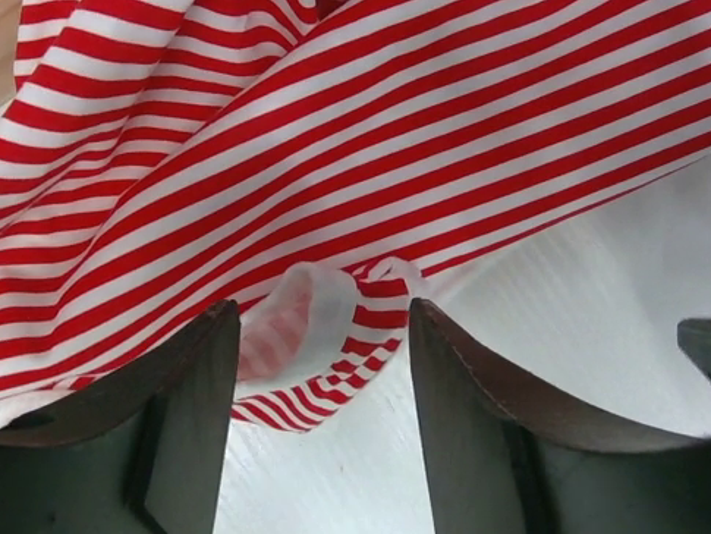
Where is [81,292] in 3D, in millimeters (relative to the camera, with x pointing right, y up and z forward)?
(-80, -7, 162)

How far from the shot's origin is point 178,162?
0.528 ft

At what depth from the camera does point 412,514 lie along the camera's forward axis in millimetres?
223

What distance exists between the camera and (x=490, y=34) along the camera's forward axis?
0.160 m

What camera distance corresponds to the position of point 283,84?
0.523 feet

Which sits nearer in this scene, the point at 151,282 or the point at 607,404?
the point at 151,282

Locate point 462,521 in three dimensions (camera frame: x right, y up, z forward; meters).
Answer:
(0.017, -0.040, 0.093)

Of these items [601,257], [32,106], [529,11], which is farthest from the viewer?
[601,257]

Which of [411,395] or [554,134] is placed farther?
[411,395]

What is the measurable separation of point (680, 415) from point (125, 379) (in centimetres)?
20.0

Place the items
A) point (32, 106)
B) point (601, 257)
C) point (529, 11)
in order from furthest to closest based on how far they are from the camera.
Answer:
point (601, 257) > point (529, 11) > point (32, 106)

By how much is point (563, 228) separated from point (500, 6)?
0.269 ft

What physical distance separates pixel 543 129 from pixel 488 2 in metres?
0.039

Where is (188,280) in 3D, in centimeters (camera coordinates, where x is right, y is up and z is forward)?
(-4.8, -0.4, 16.2)

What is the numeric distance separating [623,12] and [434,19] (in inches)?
2.08

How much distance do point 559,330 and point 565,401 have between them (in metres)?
0.131

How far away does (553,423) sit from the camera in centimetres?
7.5

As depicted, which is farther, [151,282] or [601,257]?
[601,257]

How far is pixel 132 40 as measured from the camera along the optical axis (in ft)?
0.410

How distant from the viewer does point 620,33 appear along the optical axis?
0.529 ft

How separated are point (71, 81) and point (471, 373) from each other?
4.27 inches

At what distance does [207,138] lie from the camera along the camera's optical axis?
16.0cm

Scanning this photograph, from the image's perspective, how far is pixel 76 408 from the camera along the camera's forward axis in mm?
79
